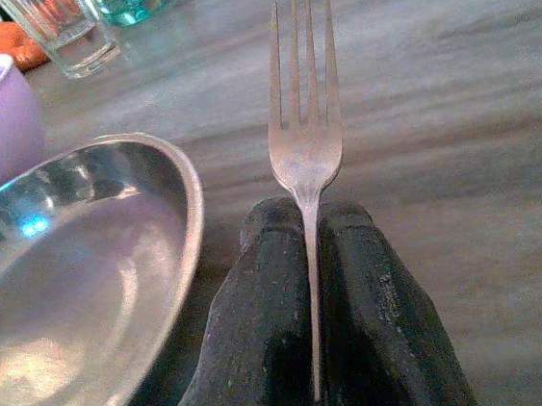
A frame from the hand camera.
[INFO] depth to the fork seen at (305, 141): 0.122 m.
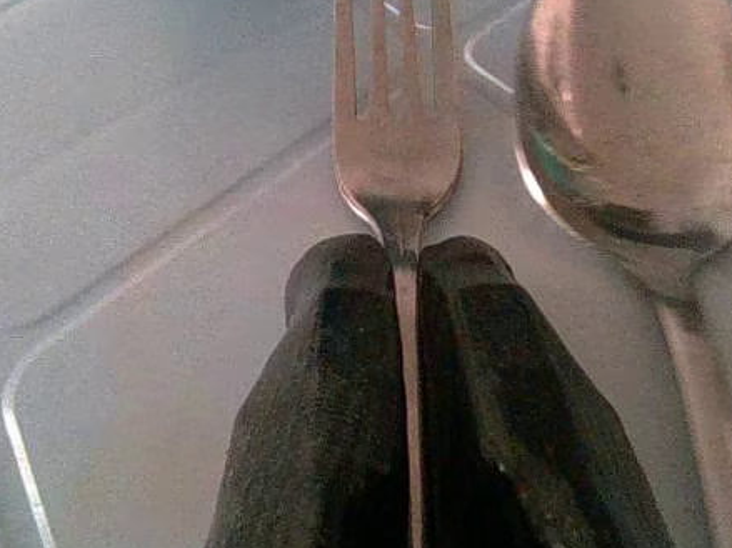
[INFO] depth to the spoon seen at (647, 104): 0.108 m.
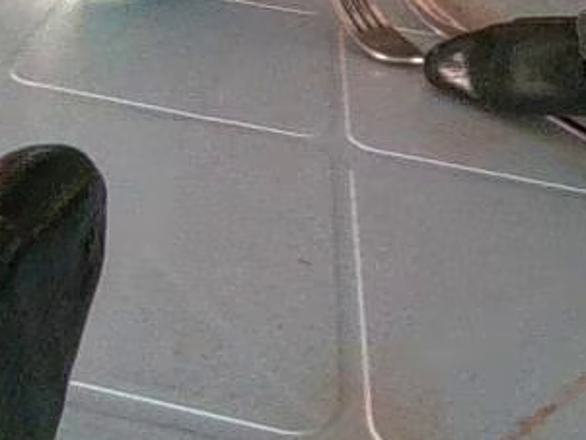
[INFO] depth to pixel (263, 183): 0.207 m.
